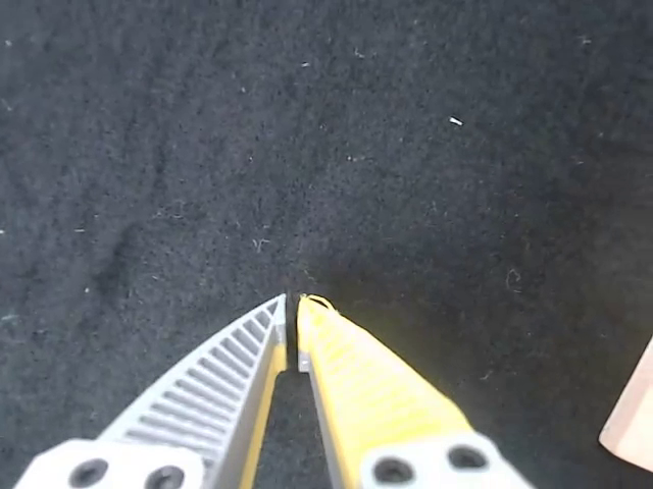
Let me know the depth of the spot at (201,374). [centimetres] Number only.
9.8
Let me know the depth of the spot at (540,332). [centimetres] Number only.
14.4
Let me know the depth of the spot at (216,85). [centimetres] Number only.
14.1
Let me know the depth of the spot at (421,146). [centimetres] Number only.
13.9
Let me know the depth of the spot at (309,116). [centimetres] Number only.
14.0
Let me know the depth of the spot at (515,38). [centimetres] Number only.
13.5
